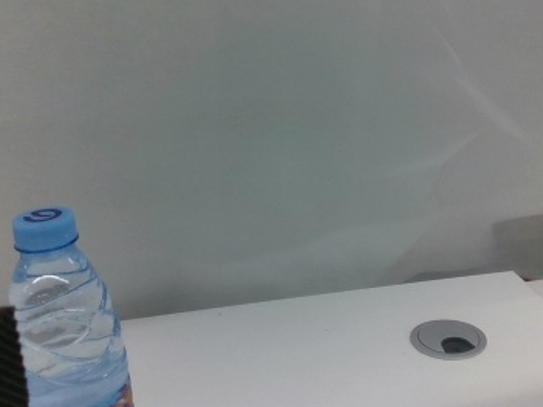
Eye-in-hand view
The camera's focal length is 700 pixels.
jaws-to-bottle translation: Left 109 mm / down 137 mm / forward 194 mm.
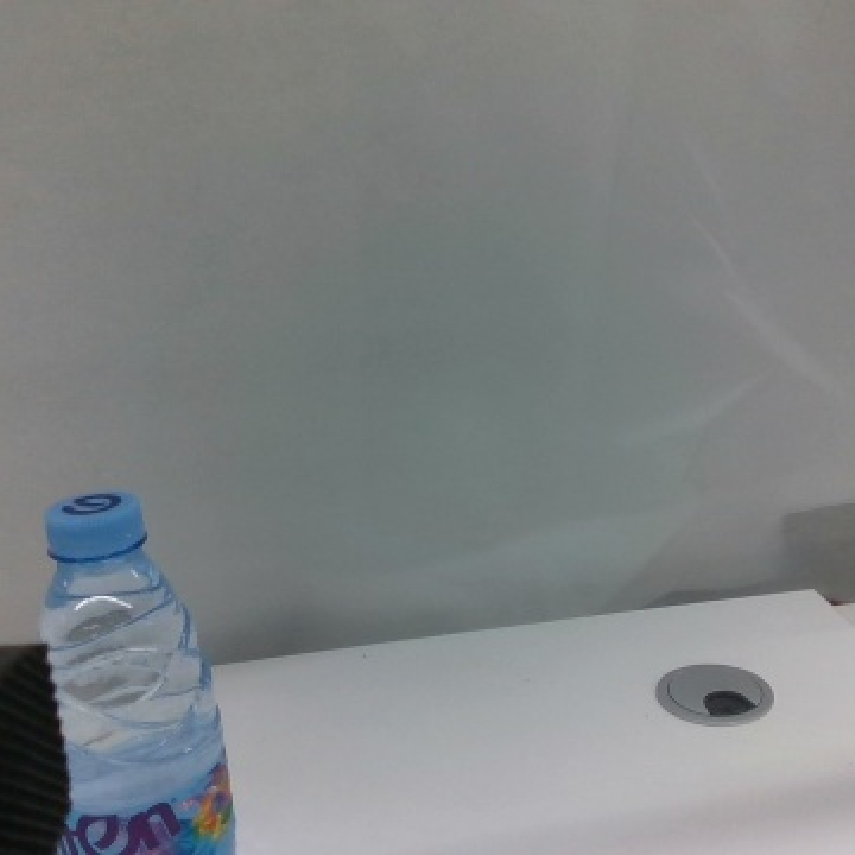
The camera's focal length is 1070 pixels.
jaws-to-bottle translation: Left 108 mm / down 167 mm / forward 195 mm.
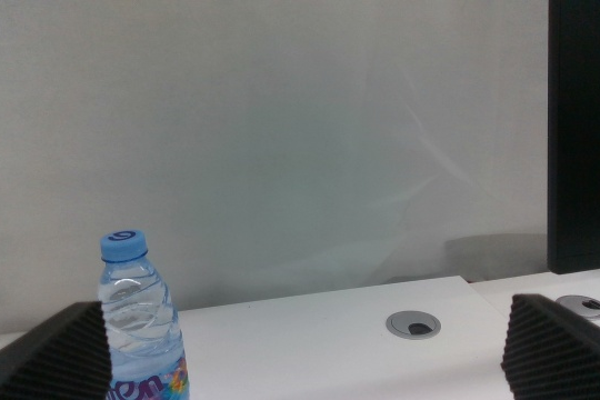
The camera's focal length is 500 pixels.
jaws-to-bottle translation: Left 109 mm / down 137 mm / forward 194 mm.
